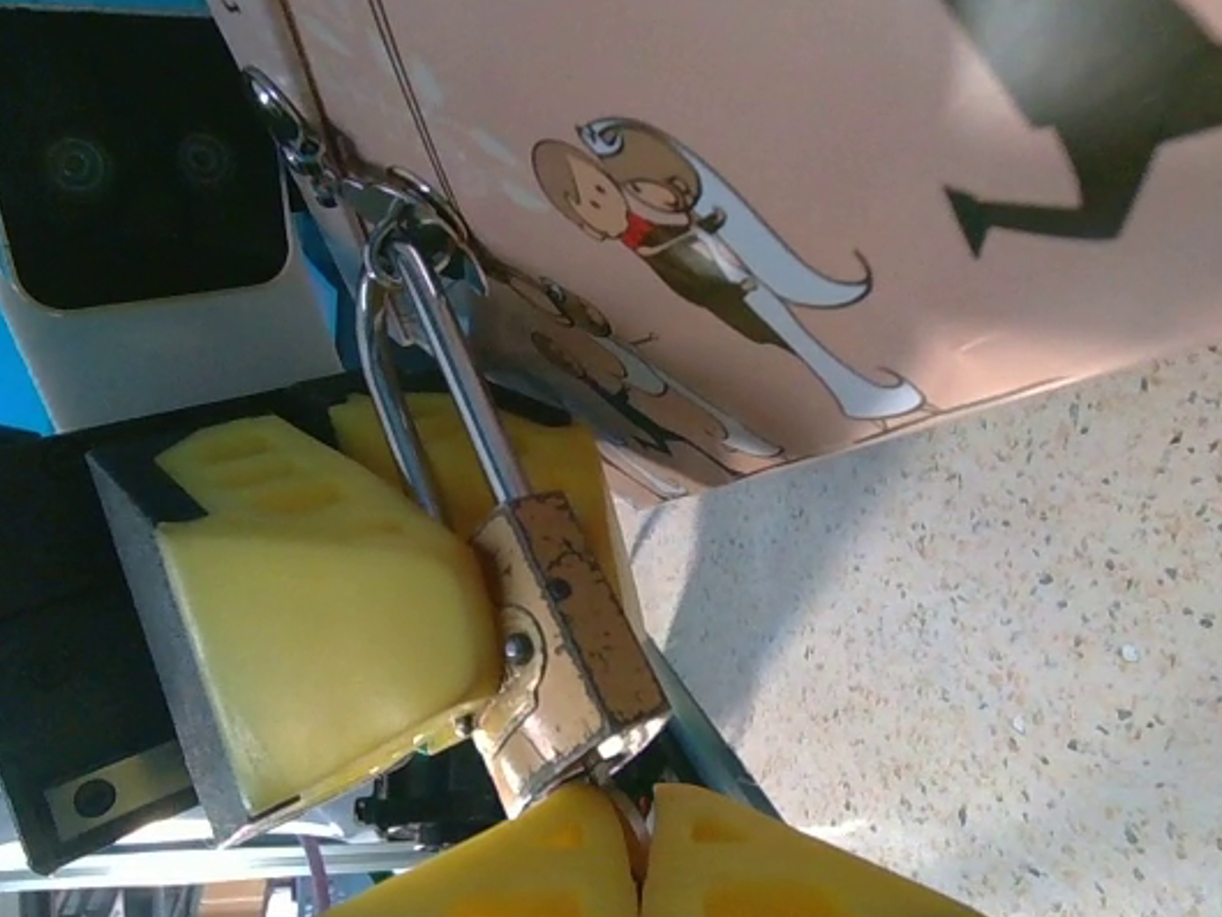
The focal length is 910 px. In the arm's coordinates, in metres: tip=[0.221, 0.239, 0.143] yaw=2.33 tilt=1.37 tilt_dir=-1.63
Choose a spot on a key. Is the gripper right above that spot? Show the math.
Key: pixel (627, 804)
Going straight down, the gripper lands: right of the image
Error right in the image ≈ 0.010 m (measured parallel to the ground, though from here the point appears left of the landing spot)
Error up in the image ≈ 0.003 m
Image right, in the arm's axes = (cos(yaw), sin(yaw)) = (cos(2.33), sin(2.33)) = (-0.688, 0.725)
Image up, in the arm's axes = (-sin(yaw), cos(yaw)) = (-0.725, -0.688)
Move = error right × image right + error up × image up = 0.010 × (-0.688, 0.725) + 0.003 × (-0.725, -0.688) = (-0.009, 0.005) m
Target = tip + move = (0.221, 0.239) + (-0.009, 0.005) = (0.212, 0.244) m
Length of the move = √((-0.009)² + 0.005²) = 0.010 m
Lined up (within 0.02 m)? 0.010 < 0.02, so yes
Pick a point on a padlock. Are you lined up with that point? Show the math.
Padlock: pixel (571, 627)
Going straight down, the gripper lands: right of the image
Error right in the image ≈ 0.012 m (measured parallel to the ground, though from here the point appears left of the landing spot)
Error up in the image ≈ 0.019 m
Image right, in the arm's axes = (cos(yaw), sin(yaw)) = (cos(2.33), sin(2.33)) = (-0.688, 0.725)
Image up, in the arm's axes = (-sin(yaw), cos(yaw)) = (-0.725, -0.688)
Move = error right × image right + error up × image up = 0.012 × (-0.688, 0.725) + 0.019 × (-0.725, -0.688) = (-0.022, -0.004) m
Target = tip + move = (0.221, 0.239) + (-0.022, -0.004) = (0.199, 0.235) m
Length of the move = √((-0.022)² + (-0.004)²) = 0.022 m
Lined up (within 0.02 m)? 0.022 ≥ 0.02, so no
